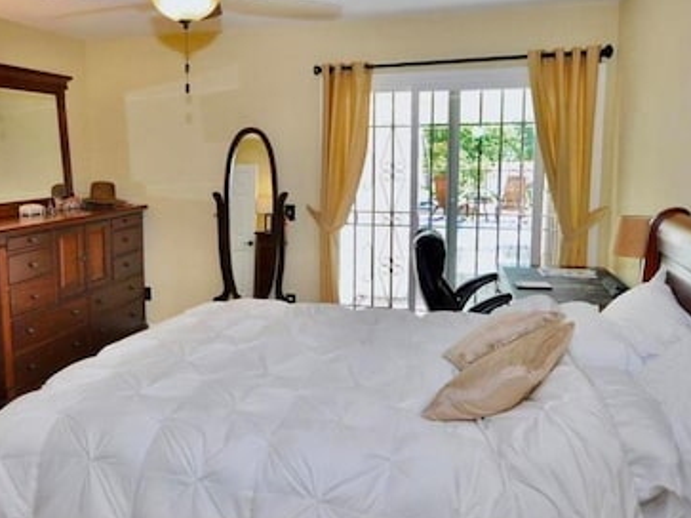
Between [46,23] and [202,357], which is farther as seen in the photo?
[46,23]

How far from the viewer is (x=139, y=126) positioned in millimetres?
4688

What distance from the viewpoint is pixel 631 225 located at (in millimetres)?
3048

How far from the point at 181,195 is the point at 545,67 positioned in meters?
3.06

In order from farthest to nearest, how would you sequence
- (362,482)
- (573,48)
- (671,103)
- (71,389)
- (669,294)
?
(573,48) > (671,103) > (669,294) > (71,389) > (362,482)

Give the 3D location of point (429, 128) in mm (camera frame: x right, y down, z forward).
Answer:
(633, -1016, 4269)

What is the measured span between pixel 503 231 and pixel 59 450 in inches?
135

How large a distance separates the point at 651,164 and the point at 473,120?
4.38ft

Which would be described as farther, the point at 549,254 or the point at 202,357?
the point at 549,254

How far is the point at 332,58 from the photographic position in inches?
168

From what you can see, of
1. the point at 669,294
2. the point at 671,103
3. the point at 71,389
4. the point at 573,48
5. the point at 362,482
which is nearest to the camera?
the point at 362,482

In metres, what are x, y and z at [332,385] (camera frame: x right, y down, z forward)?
(-0.06, 0.46, 2.08)

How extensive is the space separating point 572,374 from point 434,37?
9.77 ft

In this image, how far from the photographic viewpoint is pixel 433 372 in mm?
2225

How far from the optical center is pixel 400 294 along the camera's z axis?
458 cm

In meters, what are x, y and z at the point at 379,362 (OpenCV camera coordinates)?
(0.13, 0.41, 2.31)

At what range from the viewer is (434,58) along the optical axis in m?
4.11

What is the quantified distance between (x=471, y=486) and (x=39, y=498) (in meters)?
1.26

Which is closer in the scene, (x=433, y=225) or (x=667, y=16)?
(x=667, y=16)

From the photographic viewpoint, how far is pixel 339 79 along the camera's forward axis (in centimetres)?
415

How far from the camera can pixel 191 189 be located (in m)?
4.71

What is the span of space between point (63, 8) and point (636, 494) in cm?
412

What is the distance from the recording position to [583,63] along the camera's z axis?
3.83m
